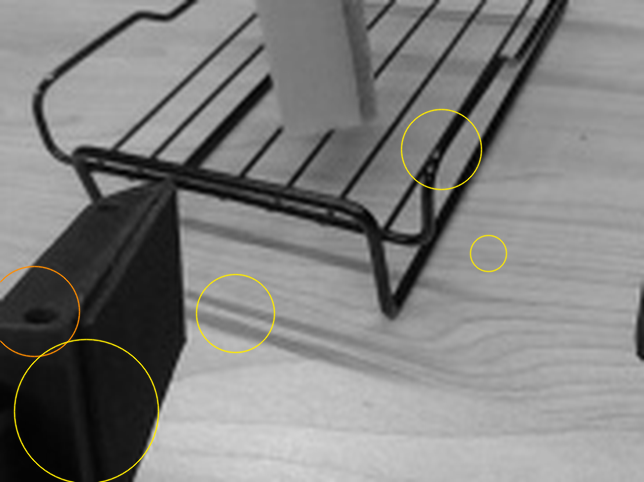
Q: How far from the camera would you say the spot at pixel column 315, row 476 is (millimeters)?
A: 204 millimeters
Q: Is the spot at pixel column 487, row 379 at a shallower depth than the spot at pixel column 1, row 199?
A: yes
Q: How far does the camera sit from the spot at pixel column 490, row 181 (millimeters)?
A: 271 millimeters
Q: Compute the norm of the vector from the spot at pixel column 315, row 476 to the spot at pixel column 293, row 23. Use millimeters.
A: 126 millimeters
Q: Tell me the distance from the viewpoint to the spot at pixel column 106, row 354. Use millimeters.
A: 74 millimeters
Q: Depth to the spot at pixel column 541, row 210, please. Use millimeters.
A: 257 millimeters
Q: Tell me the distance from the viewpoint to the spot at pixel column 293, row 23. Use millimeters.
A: 225 millimeters
